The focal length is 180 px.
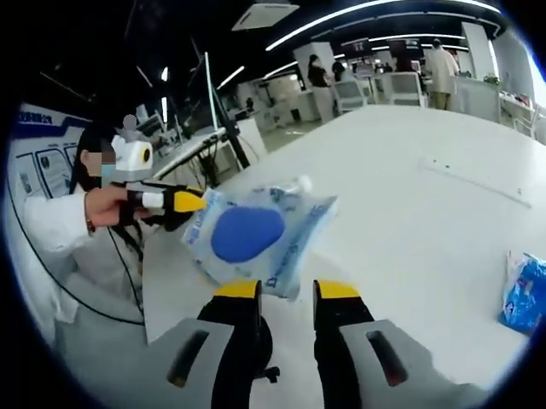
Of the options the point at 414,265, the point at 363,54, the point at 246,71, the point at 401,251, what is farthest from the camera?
the point at 246,71

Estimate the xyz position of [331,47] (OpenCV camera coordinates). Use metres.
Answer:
(1.386, -4.341, 3.654)

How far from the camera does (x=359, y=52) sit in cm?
222.5

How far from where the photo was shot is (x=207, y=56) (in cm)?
34.8

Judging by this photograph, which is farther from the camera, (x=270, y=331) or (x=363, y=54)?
(x=363, y=54)

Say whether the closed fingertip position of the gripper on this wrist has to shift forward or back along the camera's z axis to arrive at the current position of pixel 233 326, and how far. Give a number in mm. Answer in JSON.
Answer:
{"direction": "back", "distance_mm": 70}

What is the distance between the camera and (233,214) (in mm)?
228

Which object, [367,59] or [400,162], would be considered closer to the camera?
[400,162]

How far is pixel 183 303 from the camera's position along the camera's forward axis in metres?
0.209

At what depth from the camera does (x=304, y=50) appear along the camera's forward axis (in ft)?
12.494

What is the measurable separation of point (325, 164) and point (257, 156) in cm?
168.0

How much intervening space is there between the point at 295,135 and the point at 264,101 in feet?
6.998

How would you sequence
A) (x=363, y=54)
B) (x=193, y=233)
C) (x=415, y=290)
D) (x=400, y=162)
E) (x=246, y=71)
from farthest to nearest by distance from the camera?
(x=246, y=71), (x=363, y=54), (x=400, y=162), (x=193, y=233), (x=415, y=290)

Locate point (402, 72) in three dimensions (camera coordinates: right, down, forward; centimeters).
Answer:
(154.4, -164.5, 150.4)

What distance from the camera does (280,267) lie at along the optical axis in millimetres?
127

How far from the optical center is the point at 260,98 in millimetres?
4602

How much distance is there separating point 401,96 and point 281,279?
2.585 m

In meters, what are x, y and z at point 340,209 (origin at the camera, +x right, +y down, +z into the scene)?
(0.091, 0.016, 0.273)

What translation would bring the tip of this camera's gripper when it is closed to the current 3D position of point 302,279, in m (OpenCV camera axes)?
(0.012, 0.040, 0.070)

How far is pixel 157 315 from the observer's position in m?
0.194

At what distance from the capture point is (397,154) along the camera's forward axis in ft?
1.127

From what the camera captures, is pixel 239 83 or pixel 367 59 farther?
pixel 239 83

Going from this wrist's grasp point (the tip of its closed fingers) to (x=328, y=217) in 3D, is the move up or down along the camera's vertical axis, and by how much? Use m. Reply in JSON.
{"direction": "up", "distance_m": 0.040}

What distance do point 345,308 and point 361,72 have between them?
3.671 metres

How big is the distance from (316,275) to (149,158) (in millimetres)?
311

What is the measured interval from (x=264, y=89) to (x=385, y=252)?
5425 mm

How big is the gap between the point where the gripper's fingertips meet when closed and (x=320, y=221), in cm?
4.4
